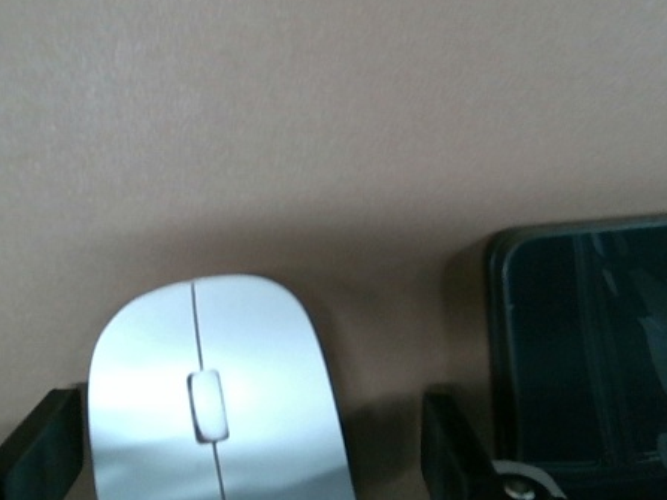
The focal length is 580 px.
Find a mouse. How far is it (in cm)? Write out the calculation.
Position in the image: (217, 441)
Endpoints: (88, 430), (334, 401)
Apparent span = sqrt((334 - 88)^2 + (430 - 401)^2) = 248 px
Actual span ≈ 5.6 cm
Depth = focal length * actual span / apparent span = 580 * 5.6 / 248 = 13.1 cm
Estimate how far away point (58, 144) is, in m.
0.15
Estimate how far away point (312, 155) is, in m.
0.15
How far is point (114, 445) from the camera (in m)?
0.13
